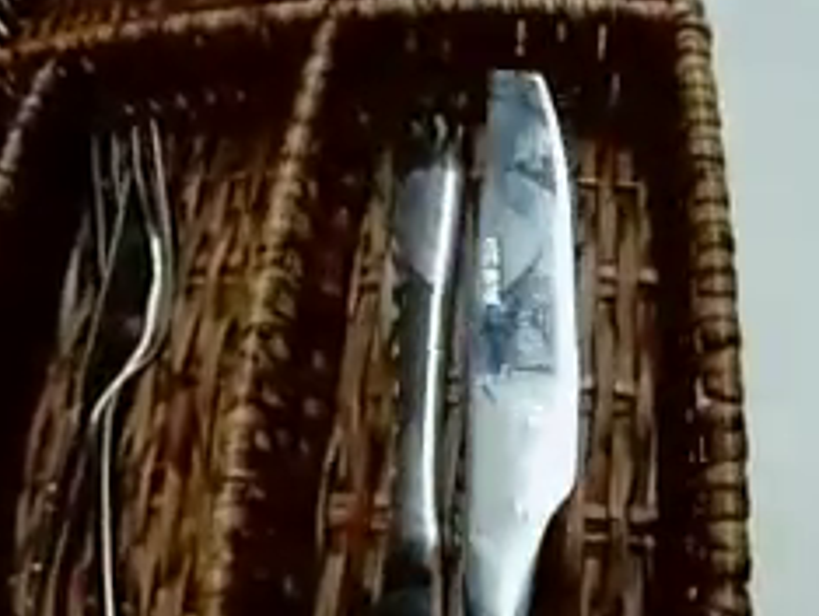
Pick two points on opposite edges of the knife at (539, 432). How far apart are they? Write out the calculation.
Actual size ~ 2.0 cm
Endpoints: (467, 431), (579, 434)
Apparent size = sqrt((579 - 467)**2 + (434 - 431)**2) = 112 px
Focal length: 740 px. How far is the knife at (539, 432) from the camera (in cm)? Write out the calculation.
Depth = focal length * actual size / apparent size = 740 * 2.0 / 112 = 13.2 cm
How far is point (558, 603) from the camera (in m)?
0.15
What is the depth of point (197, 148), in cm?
19.3
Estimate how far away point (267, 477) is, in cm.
13.5
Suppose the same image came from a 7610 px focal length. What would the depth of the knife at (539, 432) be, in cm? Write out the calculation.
Depth = focal length * actual size / apparent size = 7610 * 2.0 / 112 = 135.9 cm
